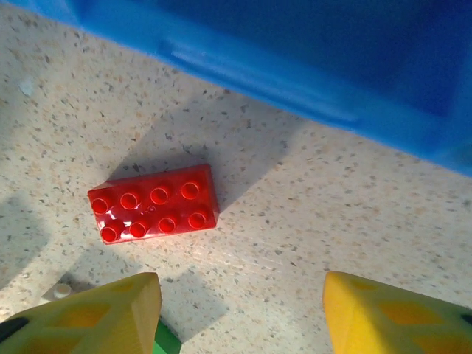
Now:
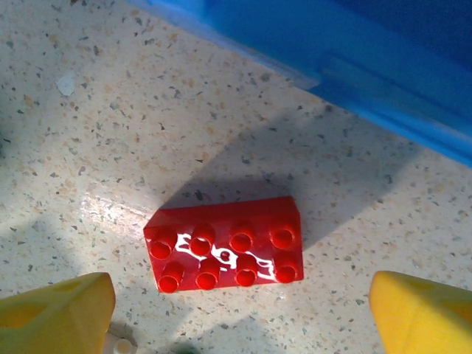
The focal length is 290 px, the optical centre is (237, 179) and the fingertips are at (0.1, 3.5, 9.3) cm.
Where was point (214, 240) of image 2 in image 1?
[140, 197]
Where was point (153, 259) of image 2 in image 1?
[95, 215]
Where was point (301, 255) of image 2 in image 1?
[211, 207]
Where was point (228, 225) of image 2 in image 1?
[151, 185]
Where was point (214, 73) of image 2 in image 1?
[136, 70]
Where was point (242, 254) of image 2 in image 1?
[161, 205]
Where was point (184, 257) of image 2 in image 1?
[119, 211]
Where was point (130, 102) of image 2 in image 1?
[76, 96]
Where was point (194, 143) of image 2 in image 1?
[127, 125]
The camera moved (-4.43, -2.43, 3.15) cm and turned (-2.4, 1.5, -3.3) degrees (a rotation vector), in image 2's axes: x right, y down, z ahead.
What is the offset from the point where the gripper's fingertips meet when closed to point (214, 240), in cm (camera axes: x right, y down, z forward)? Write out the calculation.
In image 1: (140, 197)
Lens distortion: small
Without the rotation = (140, 197) rotated by (2.4, -1.5, 3.3) degrees = (131, 179)
Parallax in x = 131 - 214 = -83 px
Pixels from centre = 131 - 237 = -106 px
Depth = (focal length * move right - pixels from centre * move ahead) / parallax = (290 * (-4.43) - (-106) * 3.15) / (-83) = (-1284.7 - (-333.9)) / (-83) = -950.8 / (-83) = 11.5 cm
Right of the camera = (x - centre x) * depth / focal length = (214 - 237) * 11.5 / 290 = -0.9 cm
Down from the camera = (y - centre y) * depth / focal length = (240 - 179) * 11.5 / 290 = 2.4 cm
From the fingertips = (right, down, depth) - fingertips = (-0.9, 2.4, 11.5) - (0.1, 3.5, 9.3) = (-1.0, -1.1, 2.2) cm
Between the fingers? no
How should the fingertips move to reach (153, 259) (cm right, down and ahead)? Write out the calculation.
In image 1: (95, 215)
Lens distortion: small
Without the rotation = (95, 215) rotated by (2.4, -1.5, 3.3) degrees = (85, 195)
Parallax in x = 85 - 153 = -68 px
Pixels from centre = 85 - 237 = -152 px
Depth = (focal length * move right - pixels from centre * move ahead) / parallax = (290 * (-4.43) - (-152) * 3.15) / (-68) = (-1284.7 - (-478.8)) / (-68) = -805.9 / (-68) = 11.9 cm
Right of the camera = (x - centre x) * depth / focal length = (153 - 237) * 11.9 / 290 = -3.4 cm
Down from the camera = (y - centre y) * depth / focal length = (259 - 179) * 11.9 / 290 = 3.3 cm
From the fingertips = (right, down, depth) - fingertips = (-3.4, 3.3, 11.9) - (0.1, 3.5, 9.3) = (-3.5, -0.2, 2.6) cm
Between the fingers? no
